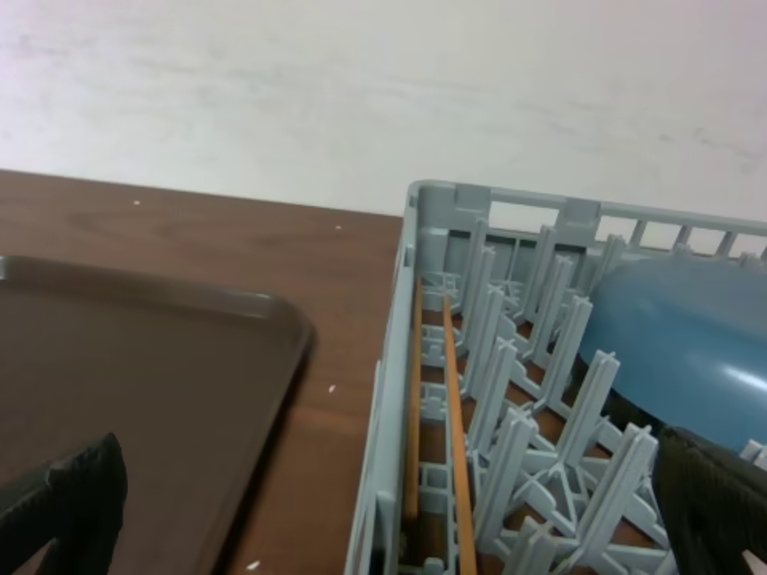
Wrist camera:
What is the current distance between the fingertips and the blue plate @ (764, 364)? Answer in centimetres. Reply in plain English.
The straight-line distance between the gripper tips and the blue plate is 23.8 centimeters.

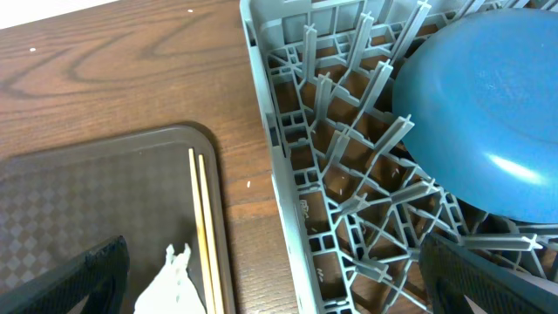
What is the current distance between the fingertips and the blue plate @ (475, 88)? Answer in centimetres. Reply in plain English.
The straight-line distance between the gripper tips and the blue plate is 21.8 centimeters.

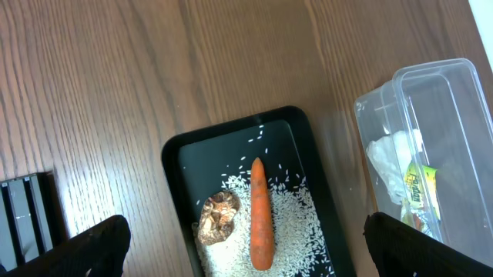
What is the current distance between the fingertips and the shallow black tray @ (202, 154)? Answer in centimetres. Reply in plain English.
The straight-line distance between the gripper tips and the shallow black tray is 23.6 centimeters.

